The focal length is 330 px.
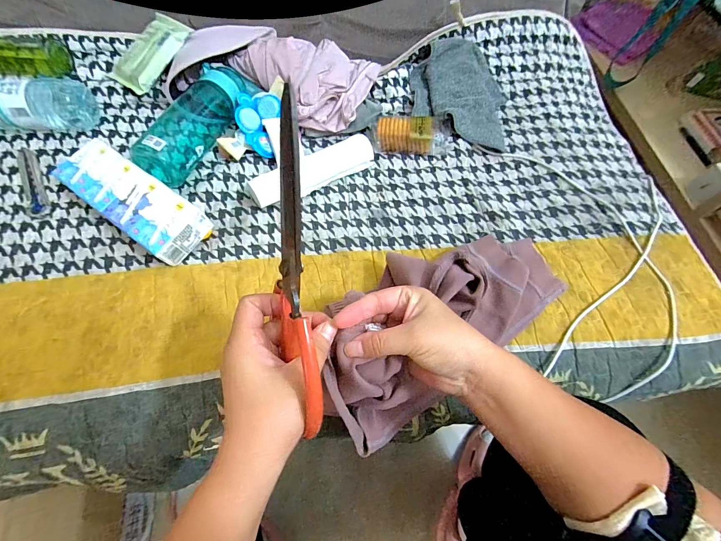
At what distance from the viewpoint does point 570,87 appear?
0.58 meters

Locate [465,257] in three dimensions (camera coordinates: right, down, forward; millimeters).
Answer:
(107, -13, 330)

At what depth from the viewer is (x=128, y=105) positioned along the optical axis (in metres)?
0.52

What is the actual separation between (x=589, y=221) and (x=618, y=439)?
0.994 feet

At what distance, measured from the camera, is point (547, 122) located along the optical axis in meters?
0.54

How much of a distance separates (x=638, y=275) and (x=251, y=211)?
51.4 centimetres

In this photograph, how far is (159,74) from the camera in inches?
20.21

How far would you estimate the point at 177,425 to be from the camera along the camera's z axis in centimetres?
34.1

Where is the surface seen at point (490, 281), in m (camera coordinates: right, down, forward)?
(0.163, 0.014, 0.407)

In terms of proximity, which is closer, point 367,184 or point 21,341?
point 21,341

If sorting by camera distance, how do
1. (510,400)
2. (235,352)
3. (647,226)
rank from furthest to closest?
(647,226) > (510,400) > (235,352)

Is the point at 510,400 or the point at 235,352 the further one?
the point at 510,400

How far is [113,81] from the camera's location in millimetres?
526

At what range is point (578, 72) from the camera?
0.60m

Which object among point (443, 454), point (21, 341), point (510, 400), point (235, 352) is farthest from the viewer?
point (443, 454)

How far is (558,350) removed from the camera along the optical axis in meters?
0.38

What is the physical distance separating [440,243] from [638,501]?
1.010ft

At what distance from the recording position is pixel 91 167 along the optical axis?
0.42 meters

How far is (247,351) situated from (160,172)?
1.223ft

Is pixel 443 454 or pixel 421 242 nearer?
pixel 421 242

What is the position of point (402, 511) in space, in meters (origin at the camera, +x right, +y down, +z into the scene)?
(0.083, 0.476, 0.641)

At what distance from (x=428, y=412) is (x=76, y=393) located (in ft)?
1.22

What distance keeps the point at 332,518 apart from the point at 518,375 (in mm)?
590
